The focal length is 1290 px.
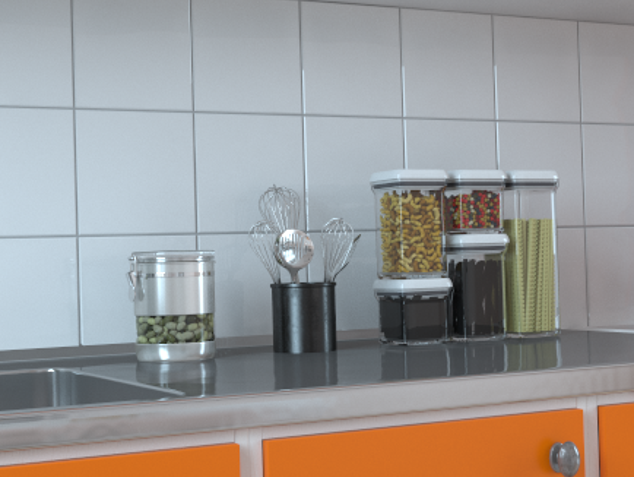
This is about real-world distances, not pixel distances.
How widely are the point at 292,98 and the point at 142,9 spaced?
28cm

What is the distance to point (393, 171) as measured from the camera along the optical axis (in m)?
1.91

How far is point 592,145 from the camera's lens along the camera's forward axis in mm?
2336

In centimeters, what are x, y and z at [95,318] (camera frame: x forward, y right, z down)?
(191, -32, 12)

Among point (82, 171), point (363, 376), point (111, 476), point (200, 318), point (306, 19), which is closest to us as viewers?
point (111, 476)

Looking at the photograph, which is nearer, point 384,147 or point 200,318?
point 200,318

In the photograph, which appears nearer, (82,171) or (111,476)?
(111,476)

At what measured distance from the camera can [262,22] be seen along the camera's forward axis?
6.70ft

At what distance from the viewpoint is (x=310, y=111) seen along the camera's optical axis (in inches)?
81.7

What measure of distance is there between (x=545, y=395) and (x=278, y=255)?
51 cm

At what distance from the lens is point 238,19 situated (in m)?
2.02

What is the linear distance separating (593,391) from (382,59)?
0.84 meters

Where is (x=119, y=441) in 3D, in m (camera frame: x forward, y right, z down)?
(1.23, -0.19, 0.19)

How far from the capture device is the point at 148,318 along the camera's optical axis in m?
1.75

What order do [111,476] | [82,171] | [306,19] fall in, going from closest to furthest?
[111,476] < [82,171] < [306,19]

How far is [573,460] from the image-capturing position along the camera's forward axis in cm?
142

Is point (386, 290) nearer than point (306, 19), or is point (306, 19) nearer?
point (386, 290)

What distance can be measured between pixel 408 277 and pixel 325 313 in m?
0.15

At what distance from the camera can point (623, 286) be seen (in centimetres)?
236

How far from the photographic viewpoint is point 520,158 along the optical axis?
7.42 feet

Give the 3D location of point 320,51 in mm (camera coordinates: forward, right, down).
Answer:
(2087, 6, -301)

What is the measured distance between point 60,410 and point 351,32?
1083mm

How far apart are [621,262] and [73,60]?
3.49 feet
